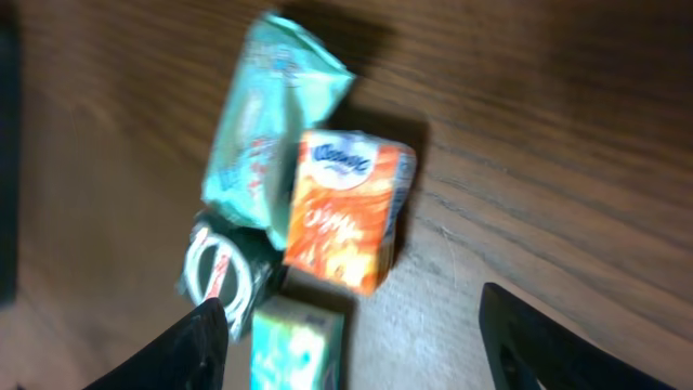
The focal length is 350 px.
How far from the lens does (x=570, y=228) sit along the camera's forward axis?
0.154 meters

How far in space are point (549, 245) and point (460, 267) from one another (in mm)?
41

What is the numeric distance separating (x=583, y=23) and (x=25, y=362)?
0.634 meters

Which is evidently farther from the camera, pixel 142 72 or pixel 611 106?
pixel 142 72

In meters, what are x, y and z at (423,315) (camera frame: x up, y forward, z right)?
(-0.066, 0.189, 0.044)

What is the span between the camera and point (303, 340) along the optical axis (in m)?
0.192

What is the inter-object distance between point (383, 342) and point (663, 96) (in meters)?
0.173

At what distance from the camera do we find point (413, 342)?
194 millimetres

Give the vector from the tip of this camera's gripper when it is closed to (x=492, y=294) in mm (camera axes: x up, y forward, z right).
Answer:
(9, -6, 38)

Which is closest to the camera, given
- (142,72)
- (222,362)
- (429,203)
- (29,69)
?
(222,362)

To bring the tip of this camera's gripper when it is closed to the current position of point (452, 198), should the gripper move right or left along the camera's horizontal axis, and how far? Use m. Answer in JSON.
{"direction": "right", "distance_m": 0.054}

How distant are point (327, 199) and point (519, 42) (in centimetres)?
11.0

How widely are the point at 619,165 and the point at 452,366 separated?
4.94 inches

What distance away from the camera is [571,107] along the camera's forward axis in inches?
5.80

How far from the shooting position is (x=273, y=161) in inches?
6.88

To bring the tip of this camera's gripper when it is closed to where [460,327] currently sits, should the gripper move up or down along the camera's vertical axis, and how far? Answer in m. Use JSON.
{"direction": "down", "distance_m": 0.035}

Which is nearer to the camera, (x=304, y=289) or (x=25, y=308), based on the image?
(x=304, y=289)

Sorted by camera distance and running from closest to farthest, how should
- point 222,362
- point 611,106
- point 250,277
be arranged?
1. point 222,362
2. point 611,106
3. point 250,277

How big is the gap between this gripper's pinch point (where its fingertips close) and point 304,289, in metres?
0.132

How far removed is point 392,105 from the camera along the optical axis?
0.595ft

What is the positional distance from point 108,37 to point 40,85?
0.116 m

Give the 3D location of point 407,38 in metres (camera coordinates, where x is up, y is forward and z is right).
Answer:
(0.077, 0.173, 0.032)

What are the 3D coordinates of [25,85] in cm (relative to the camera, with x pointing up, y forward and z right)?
(10.6, 34.1, -31.1)

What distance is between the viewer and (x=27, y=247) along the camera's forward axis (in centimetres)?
38.5

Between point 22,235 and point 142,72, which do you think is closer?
point 142,72

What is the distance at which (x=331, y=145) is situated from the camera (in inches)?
6.59

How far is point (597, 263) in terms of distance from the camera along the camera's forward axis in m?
0.151
